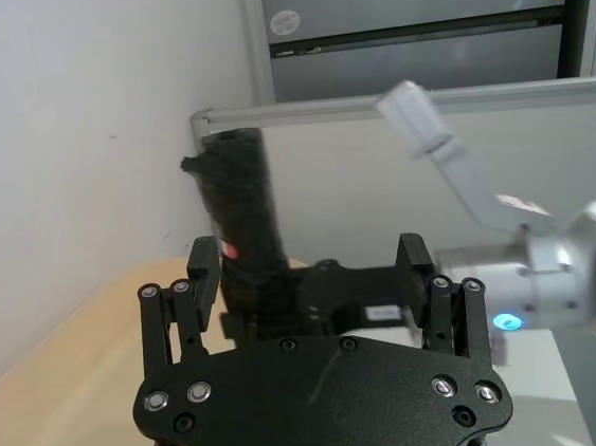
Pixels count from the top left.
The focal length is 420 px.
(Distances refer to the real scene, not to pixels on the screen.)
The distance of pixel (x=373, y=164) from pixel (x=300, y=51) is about 15.7 inches.
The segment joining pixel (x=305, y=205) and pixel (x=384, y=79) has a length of 15.0 inches.
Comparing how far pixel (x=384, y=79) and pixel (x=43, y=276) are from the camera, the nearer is pixel (x=43, y=276).
